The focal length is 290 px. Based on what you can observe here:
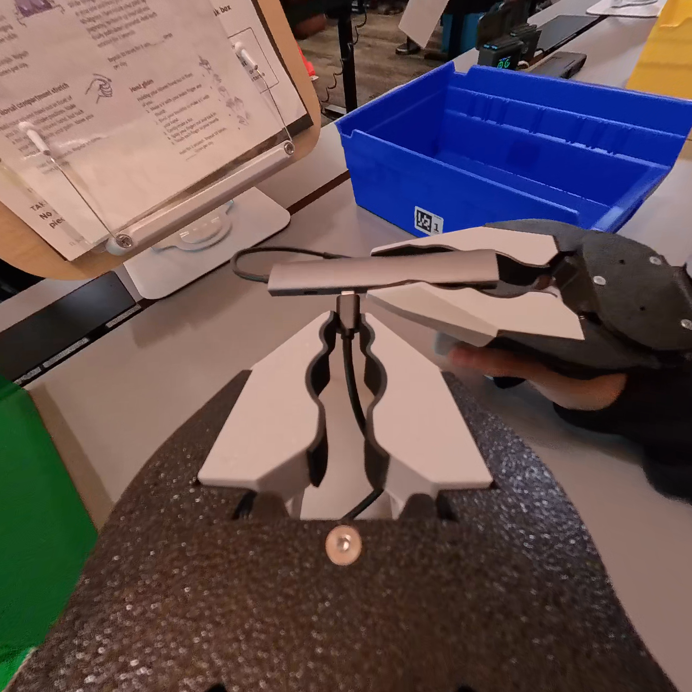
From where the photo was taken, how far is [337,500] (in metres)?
0.222

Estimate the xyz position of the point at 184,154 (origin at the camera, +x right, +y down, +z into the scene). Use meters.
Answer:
(-0.150, -0.178, 0.270)

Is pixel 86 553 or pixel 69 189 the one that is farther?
pixel 69 189

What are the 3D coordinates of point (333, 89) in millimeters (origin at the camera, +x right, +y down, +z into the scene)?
(-110, -2281, 2578)

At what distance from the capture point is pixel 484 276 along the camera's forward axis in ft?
0.475

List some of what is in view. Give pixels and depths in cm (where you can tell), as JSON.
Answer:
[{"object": "flat grey hub", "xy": [374, 277], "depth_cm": 15.0}, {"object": "grey table", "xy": [150, 374], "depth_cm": 30.5}, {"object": "blue bin", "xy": [505, 150], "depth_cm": 39.8}, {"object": "black cable", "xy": [355, 396]}]

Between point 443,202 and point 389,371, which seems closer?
point 389,371

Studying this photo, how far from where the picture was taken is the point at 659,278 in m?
0.149

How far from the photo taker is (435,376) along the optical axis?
0.094 metres

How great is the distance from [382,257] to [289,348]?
78 millimetres

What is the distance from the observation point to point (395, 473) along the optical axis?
0.224 feet

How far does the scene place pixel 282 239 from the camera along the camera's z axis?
39.9 centimetres

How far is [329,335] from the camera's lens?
0.121 metres

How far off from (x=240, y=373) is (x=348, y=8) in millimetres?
2608

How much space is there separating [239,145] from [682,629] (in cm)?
48.8

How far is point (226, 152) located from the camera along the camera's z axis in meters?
0.287

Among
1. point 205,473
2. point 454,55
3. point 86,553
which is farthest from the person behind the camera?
point 454,55

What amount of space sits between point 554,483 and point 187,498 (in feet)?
0.260
